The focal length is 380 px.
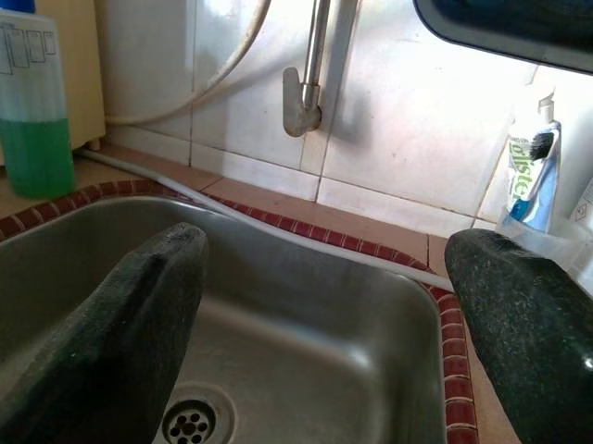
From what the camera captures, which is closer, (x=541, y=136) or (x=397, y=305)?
(x=541, y=136)

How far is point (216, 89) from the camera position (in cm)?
46.6

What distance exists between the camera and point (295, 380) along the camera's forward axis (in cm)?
42.4

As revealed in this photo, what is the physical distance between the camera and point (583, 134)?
1.219 ft

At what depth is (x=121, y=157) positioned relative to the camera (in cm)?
50.9

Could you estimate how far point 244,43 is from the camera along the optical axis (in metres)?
0.39

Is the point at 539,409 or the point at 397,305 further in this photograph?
the point at 397,305

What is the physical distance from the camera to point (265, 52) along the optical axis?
43.3cm

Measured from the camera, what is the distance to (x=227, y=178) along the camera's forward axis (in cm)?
50.7

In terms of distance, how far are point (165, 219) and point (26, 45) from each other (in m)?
0.21

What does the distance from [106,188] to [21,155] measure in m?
0.09

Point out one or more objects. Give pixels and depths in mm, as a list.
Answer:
- faucet spout (302, 102): 376 mm

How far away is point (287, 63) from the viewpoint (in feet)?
1.41

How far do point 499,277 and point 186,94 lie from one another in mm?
480

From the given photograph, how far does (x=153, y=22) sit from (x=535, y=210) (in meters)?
0.47

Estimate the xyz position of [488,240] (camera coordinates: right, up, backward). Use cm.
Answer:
(4.5, -0.6, -8.7)

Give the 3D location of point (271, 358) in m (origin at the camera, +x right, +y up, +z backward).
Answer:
(-0.032, -0.171, -0.444)

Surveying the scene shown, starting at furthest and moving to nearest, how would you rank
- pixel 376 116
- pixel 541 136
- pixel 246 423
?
pixel 376 116 > pixel 246 423 > pixel 541 136
